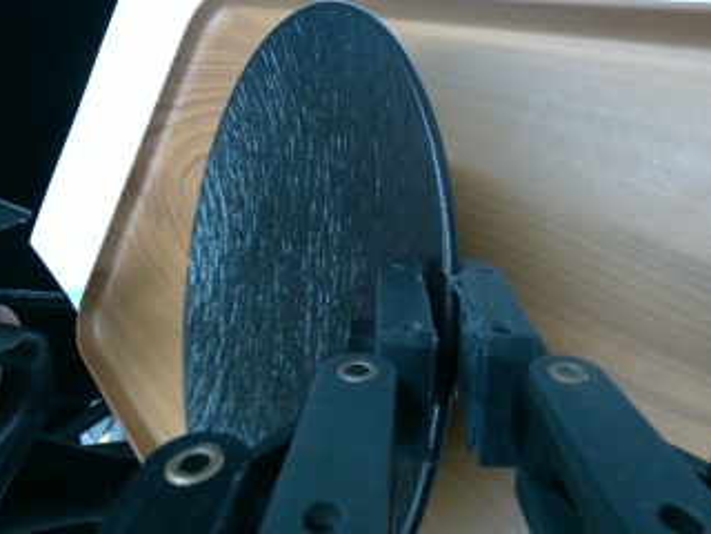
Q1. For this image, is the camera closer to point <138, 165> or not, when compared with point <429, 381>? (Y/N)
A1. N.

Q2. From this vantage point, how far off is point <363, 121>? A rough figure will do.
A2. 159 millimeters.

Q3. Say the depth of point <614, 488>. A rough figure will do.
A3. 47 millimeters.

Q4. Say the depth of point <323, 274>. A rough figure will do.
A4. 170 millimeters.

